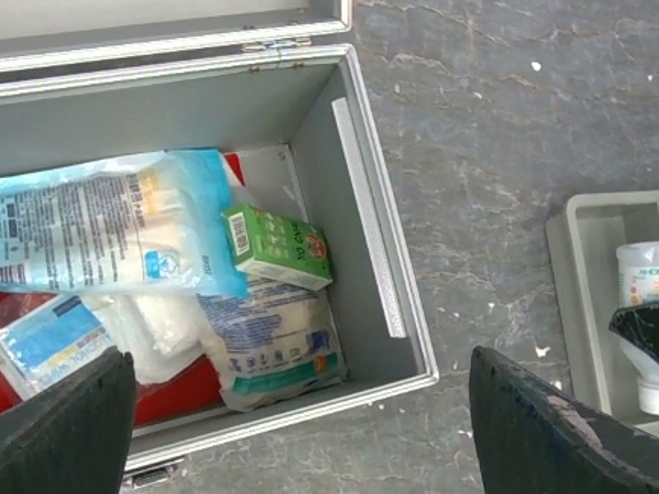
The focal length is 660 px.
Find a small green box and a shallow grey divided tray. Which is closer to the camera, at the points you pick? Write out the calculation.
Small green box: at (277, 243), depth: about 34.3 cm
Shallow grey divided tray: at (603, 221), depth: about 45.7 cm
Compare the depths: 34.3 < 45.7
Closer: small green box
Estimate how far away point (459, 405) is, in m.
0.411
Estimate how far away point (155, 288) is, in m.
0.326
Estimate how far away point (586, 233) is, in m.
0.452
